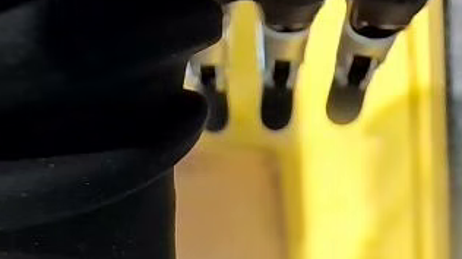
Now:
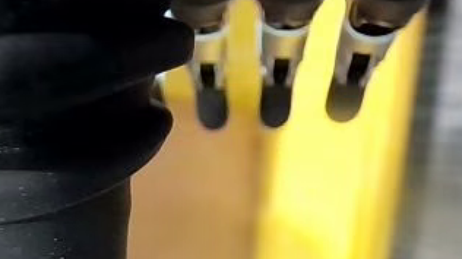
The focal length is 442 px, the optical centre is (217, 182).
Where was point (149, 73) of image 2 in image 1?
on the gripper
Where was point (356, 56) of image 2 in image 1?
on the gripper
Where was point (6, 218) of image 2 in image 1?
on the gripper
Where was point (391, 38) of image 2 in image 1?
on the gripper
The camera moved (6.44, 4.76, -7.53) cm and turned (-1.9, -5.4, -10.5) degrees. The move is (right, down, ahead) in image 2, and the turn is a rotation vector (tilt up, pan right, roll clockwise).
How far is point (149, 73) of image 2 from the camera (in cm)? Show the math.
Same point in image 1: it moves with the camera, so can't triangulate
Estimated depth ≈ 6.4 cm
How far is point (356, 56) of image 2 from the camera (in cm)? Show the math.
Same point in image 1: it moves with the camera, so can't triangulate
Estimated depth ≈ 14.8 cm
